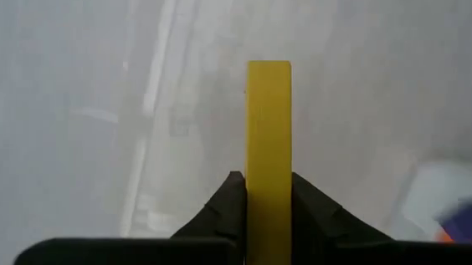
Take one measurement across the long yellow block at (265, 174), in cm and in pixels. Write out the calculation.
True span ~ 1.5 cm
Edges: (245, 174), (290, 174)
Span in the image = 290 - 245 = 45 px
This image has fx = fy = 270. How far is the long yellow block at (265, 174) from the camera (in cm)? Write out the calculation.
Distance = focal length * true span / span in the image = 270 * 1.5 / 45 = 9.0 cm
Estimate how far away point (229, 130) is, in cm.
25.7
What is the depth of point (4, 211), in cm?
25.8
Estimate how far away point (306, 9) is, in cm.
24.0
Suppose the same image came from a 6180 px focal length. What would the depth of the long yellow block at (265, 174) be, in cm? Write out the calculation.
Distance = focal length * true span / span in the image = 6180 * 1.5 / 45 = 206.0 cm
